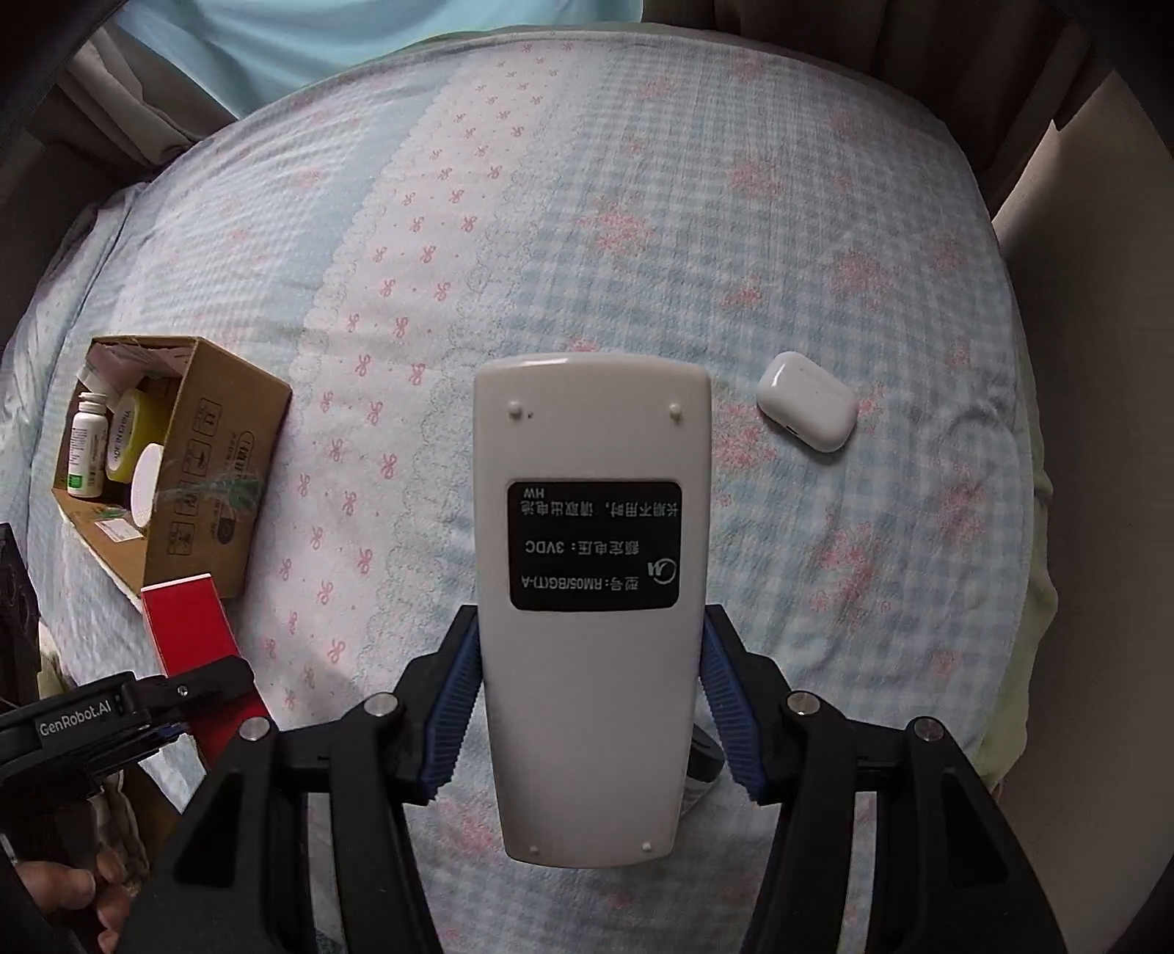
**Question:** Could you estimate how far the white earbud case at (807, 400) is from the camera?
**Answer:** approximately 20.8 cm

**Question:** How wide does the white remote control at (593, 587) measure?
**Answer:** approximately 5.1 cm

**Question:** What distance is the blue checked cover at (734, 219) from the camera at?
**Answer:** approximately 24.3 cm

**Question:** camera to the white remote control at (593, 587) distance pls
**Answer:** approximately 9.6 cm

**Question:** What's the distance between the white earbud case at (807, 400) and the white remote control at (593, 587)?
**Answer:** approximately 17.5 cm

